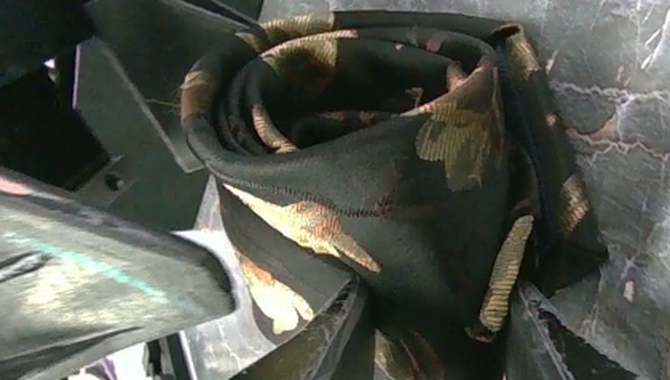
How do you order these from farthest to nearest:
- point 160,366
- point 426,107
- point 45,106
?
point 160,366 > point 45,106 > point 426,107

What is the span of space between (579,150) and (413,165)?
48 millimetres

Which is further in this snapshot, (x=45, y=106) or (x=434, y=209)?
(x=45, y=106)

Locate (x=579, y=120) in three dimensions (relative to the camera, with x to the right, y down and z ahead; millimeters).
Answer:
(52, -15, 141)

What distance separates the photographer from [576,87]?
0.466 ft

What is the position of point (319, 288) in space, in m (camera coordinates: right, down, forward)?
(-0.002, 0.019, 0.134)

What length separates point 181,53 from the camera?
21.8 cm

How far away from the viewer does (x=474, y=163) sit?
119 millimetres

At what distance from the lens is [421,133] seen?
114 millimetres

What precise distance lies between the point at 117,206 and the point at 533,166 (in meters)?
0.342

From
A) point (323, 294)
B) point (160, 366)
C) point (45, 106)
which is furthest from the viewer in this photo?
point (160, 366)

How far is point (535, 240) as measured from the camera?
0.136m

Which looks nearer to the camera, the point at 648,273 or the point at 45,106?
the point at 648,273

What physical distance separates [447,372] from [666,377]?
41mm

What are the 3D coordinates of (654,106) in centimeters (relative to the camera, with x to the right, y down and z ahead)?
(6.0, -1.6, 12.3)

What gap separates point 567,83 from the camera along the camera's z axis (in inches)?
5.70

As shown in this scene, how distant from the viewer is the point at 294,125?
0.471ft

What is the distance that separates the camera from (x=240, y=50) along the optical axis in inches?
6.07

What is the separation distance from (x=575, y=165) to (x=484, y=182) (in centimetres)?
2.9

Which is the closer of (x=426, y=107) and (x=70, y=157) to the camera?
(x=426, y=107)

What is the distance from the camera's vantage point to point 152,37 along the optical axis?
219mm

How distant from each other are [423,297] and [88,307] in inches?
2.63
